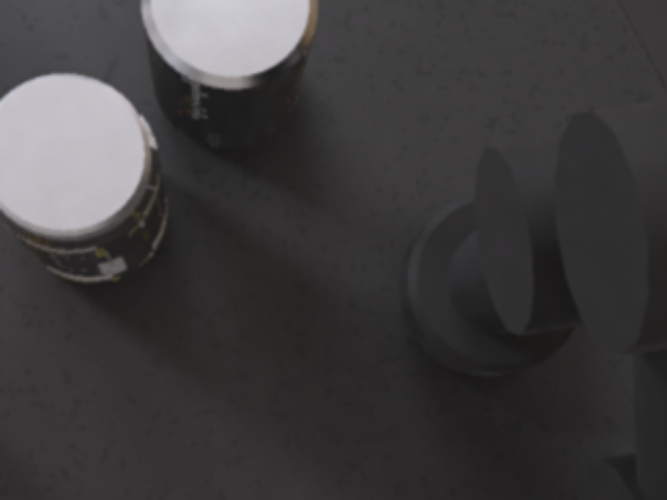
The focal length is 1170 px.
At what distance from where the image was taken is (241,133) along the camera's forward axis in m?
0.568

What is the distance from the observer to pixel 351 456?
0.580 m

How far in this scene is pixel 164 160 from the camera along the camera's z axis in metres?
0.594

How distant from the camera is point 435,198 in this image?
0.606m

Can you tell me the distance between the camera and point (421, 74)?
0.616 m

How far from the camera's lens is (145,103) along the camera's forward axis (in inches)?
23.52

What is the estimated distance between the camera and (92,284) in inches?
22.84

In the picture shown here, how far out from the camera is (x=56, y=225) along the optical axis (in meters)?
0.458

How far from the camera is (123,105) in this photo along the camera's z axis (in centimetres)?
46.8
